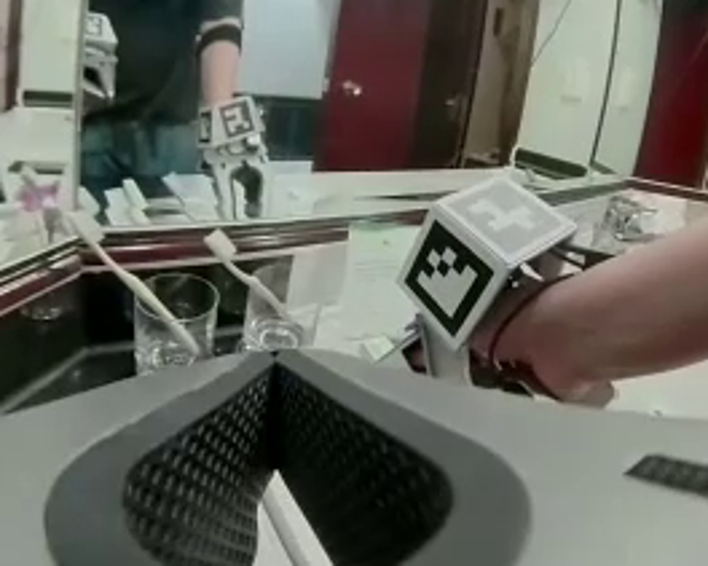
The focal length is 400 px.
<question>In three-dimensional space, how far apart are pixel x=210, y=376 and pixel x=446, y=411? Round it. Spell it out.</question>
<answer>Six centimetres.</answer>
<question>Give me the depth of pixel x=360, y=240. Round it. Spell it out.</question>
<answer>Forty-seven centimetres.</answer>
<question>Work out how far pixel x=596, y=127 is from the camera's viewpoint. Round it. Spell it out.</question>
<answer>One hundred forty-five centimetres.</answer>
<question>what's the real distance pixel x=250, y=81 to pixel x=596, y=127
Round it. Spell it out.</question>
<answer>One hundred seventy-eight centimetres.</answer>
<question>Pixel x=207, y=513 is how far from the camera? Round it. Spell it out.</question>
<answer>Nine centimetres.</answer>
